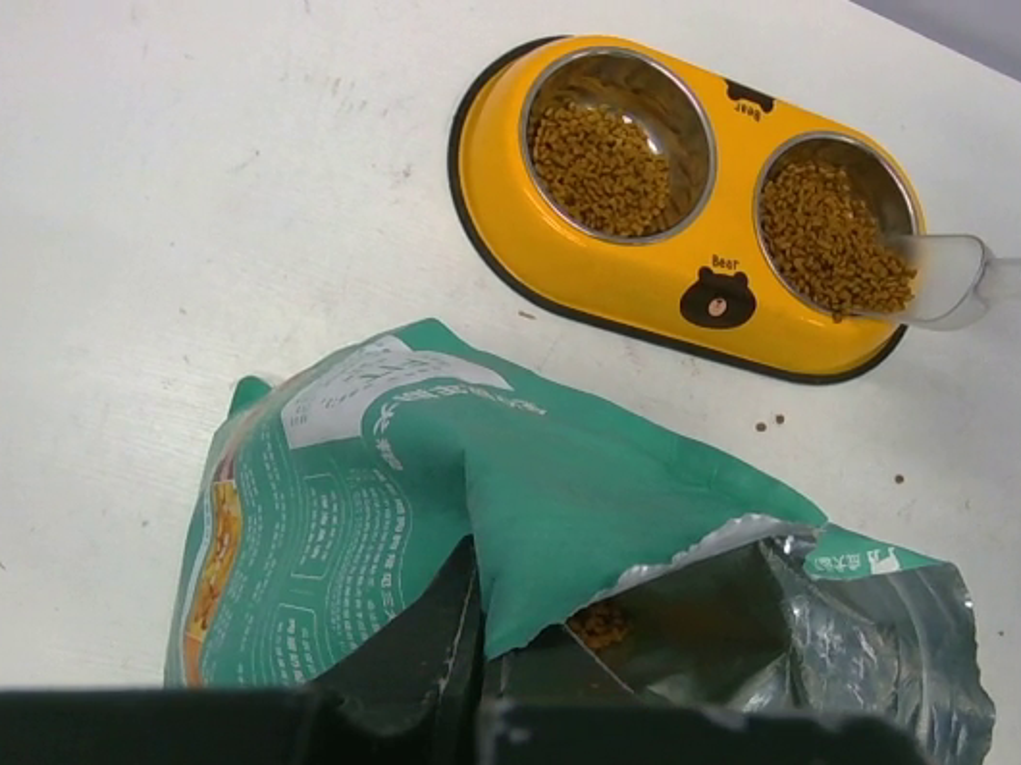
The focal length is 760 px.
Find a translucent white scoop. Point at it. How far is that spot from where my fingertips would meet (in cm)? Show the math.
Where the fingertips would meet: pixel (496, 558), depth ≈ 14.9 cm
Translucent white scoop: pixel (964, 280), depth ≈ 46.9 cm
Forward = object depth − fingertip depth = 46.9 − 14.9 = 32.0 cm
Right of the fingertips ≈ 28.2 cm
Down from the fingertips ≈ -13.6 cm
Distance = √(forward² + right² + down²) = √(32.0² + 28.2² + (-13.6)²) = 44.8 cm
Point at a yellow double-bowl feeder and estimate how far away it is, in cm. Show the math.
Pixel: (694, 288)
Edges: (642, 336), (727, 80)
Size in pixels = √((727 − 642)² + (336 − 80)²) = 270 px
Physical size ≈ 18.8 cm
Depth = focal length × physical size / size in pixels = 760 × 18.8 / 270 = 52.9 cm
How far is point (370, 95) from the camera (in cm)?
50.8
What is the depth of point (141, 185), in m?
0.46
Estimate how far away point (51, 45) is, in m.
0.46
